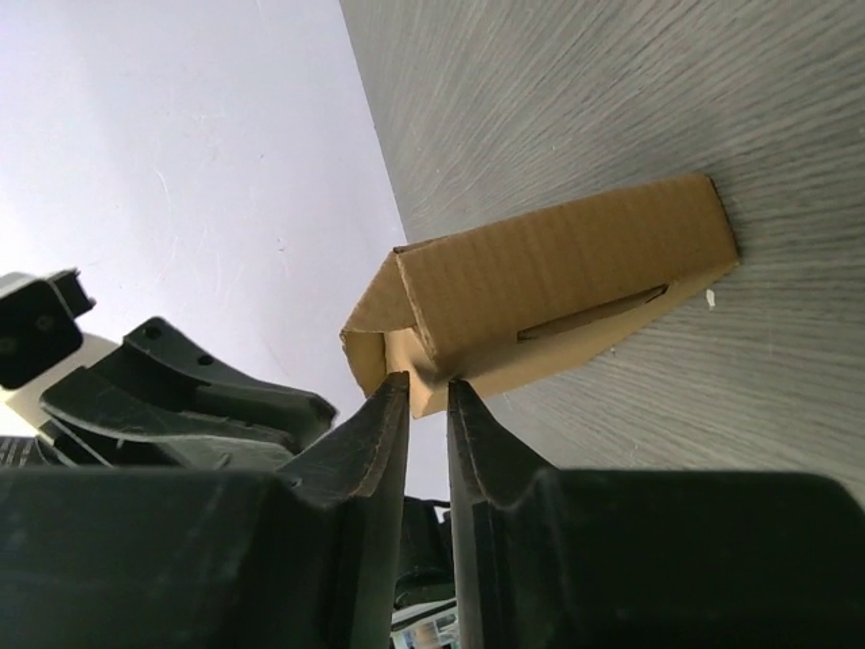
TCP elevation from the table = 8 cm
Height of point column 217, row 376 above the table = 15 cm
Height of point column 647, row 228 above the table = 2 cm
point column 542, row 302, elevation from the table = 5 cm
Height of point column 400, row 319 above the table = 8 cm
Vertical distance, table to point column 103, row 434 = 20 cm
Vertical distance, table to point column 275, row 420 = 13 cm
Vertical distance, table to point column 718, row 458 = 0 cm
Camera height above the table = 9 cm
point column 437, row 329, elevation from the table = 7 cm
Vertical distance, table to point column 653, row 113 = 0 cm
